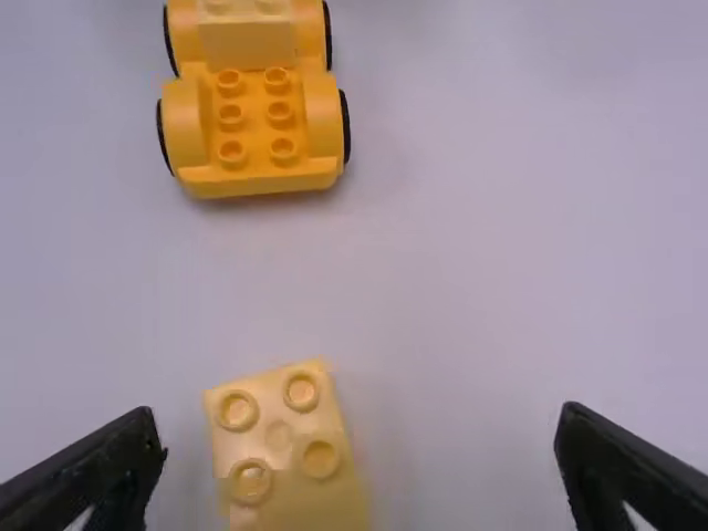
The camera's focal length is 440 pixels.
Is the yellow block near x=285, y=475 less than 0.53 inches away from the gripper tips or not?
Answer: no
